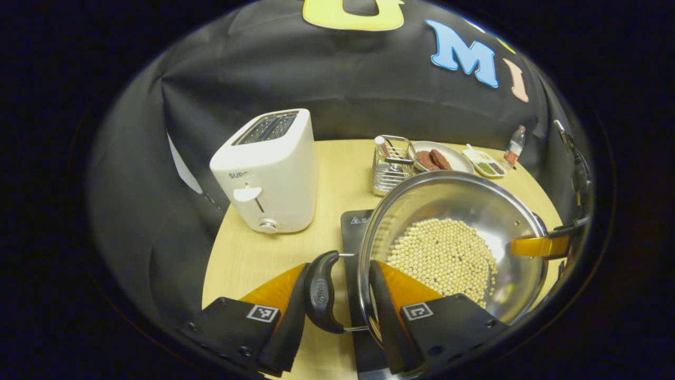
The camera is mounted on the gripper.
(1) whether the point at (299, 80) is farther from the viewer than the point at (337, 130)
Solution: No
(2) Which one's nearer, the point at (311, 85) or the point at (368, 122)?
Solution: The point at (311, 85)
(3) Tell me the distance between the camera and the point at (394, 105).
Solution: Roughly 214mm
(4) In the actual world, the point at (299, 80) is how far from the point at (236, 115)?
Solution: Roughly 119mm
(5) which one closer to camera, the point at (430, 206) or the point at (236, 115)?
Solution: The point at (430, 206)
